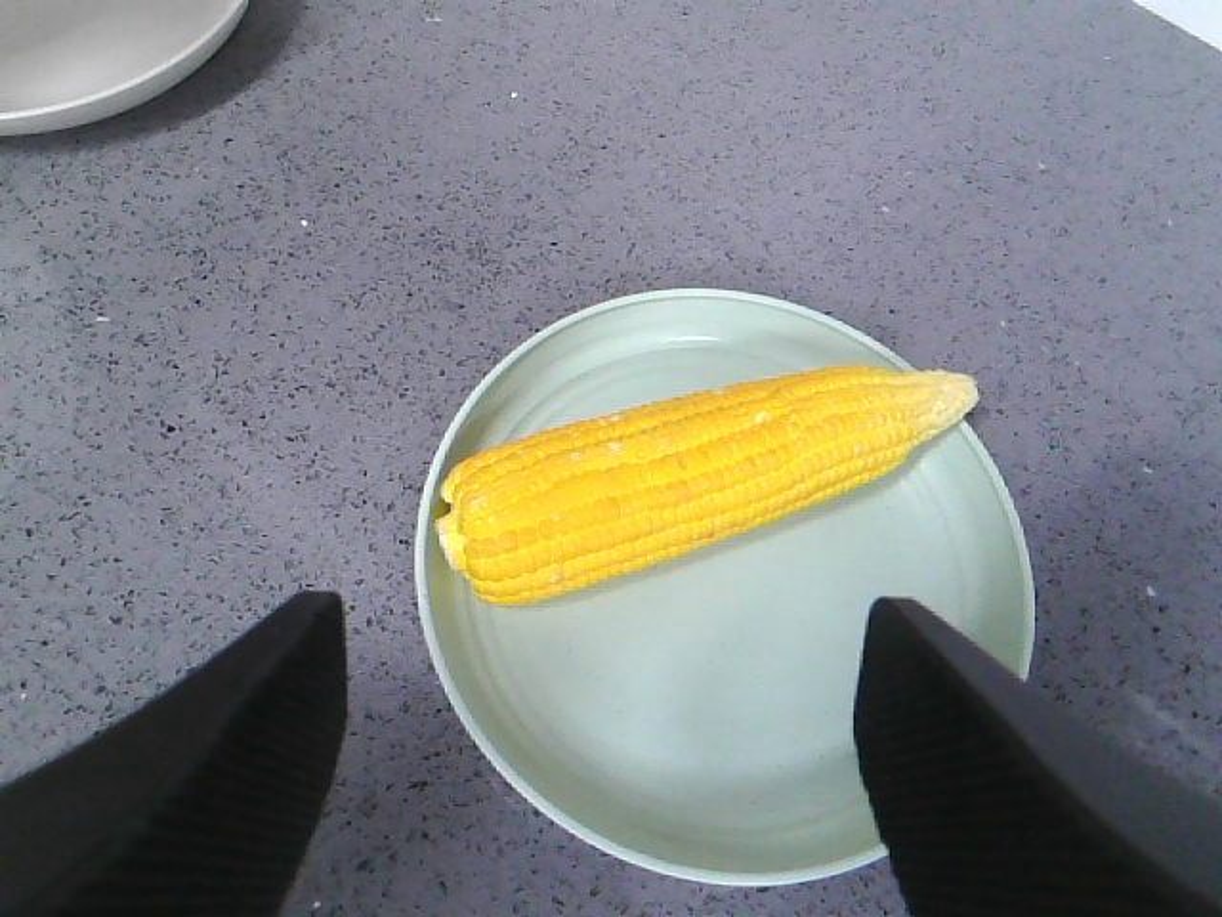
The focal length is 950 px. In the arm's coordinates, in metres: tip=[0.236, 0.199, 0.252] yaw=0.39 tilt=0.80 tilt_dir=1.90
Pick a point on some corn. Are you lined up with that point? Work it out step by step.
Corn: at (579, 505)
Spot straight below the gripper: (555, 768)
Gap right in the picture ≈ 0.003 m
Gap up in the picture ≈ 0.069 m
Picture right, in the arm's axes = (cos(yaw), sin(yaw)) = (cos(0.39), sin(0.39)) = (0.925, 0.380)
Picture up, in the arm's axes = (-sin(yaw), cos(yaw)) = (-0.380, 0.925)
Move = gap right × picture right + gap up × picture up = 0.003 × (0.925, 0.380) + 0.069 × (-0.380, 0.925) = (-0.023, 0.065) m
New position = tip + move = (0.236, 0.199) + (-0.023, 0.065) = (0.213, 0.264) m
Length of the move = √((-0.023)² + 0.065²) = 0.069 m
Lined up (within 0.02 m)? 0.069 ≥ 0.02, so no
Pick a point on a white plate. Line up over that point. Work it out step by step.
White plate: at (663, 705)
Spot straight below the gripper: (555, 768)
Gap right in the picture ≈ 0.032 m
Gap up in the picture ≈ 0.019 m
Picture right, in the arm's axes = (cos(yaw), sin(yaw)) = (cos(0.39), sin(0.39)) = (0.925, 0.380)
Picture up, in the arm's axes = (-sin(yaw), cos(yaw)) = (-0.380, 0.925)
Move = gap right × picture right + gap up × picture up = 0.032 × (0.925, 0.380) + 0.019 × (-0.380, 0.925) = (0.022, 0.030) m
New position = tip + move = (0.236, 0.199) + (0.022, 0.030) = (0.258, 0.229) m
Length of the move = √(0.022² + 0.030²) = 0.037 m
Lined up already (within 0.02 m)? 0.037 ≥ 0.02, so no
